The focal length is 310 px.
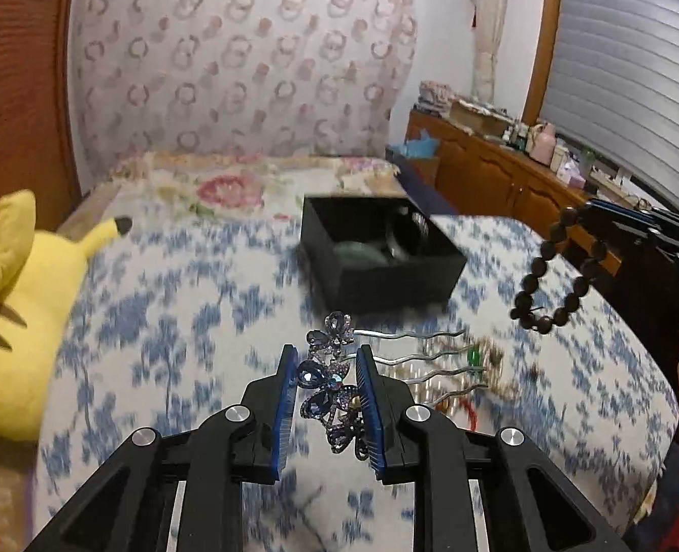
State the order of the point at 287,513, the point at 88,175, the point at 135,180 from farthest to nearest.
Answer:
the point at 88,175 → the point at 135,180 → the point at 287,513

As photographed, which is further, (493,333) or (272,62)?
(272,62)

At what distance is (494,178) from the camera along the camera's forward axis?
1.516 metres

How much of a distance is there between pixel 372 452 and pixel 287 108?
2150mm

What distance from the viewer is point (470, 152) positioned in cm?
164.8

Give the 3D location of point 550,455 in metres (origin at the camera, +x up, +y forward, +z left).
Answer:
(-0.145, 0.179, -0.174)

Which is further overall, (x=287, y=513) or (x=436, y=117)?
(x=436, y=117)

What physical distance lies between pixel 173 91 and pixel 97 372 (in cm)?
199.5

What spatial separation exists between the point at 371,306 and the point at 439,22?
2480 millimetres

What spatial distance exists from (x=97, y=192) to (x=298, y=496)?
4.028 feet

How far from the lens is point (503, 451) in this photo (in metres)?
0.062

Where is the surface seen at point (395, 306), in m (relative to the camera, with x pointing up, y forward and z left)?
(-0.029, 0.285, -0.052)

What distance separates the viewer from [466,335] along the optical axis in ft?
0.906

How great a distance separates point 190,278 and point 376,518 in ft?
0.854

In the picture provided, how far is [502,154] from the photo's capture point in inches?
56.61

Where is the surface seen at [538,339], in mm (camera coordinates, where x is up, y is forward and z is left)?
(-69, 283, -216)

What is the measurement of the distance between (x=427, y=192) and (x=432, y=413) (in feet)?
4.379

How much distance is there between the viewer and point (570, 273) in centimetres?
41.1

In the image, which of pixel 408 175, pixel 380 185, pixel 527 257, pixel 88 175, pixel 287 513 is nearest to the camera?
pixel 287 513

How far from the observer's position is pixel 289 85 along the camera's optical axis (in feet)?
5.740

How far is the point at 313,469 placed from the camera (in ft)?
0.544

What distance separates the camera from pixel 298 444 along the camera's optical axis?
0.583 ft

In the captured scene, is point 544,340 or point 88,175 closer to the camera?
point 544,340
